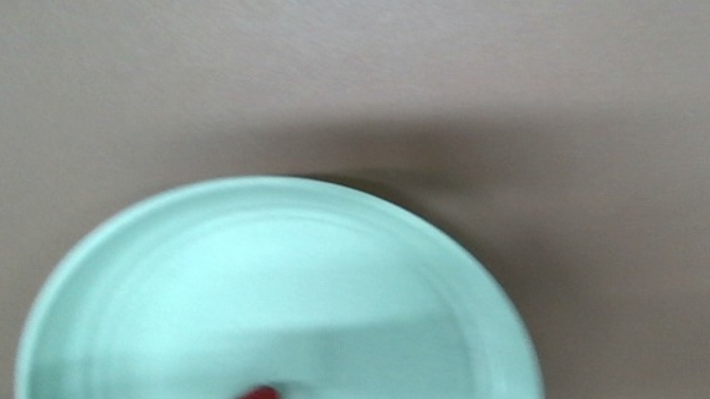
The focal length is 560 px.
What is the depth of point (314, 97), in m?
0.207
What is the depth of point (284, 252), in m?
0.217
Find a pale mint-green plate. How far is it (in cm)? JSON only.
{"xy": [218, 288], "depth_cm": 22.1}
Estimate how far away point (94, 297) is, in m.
0.210
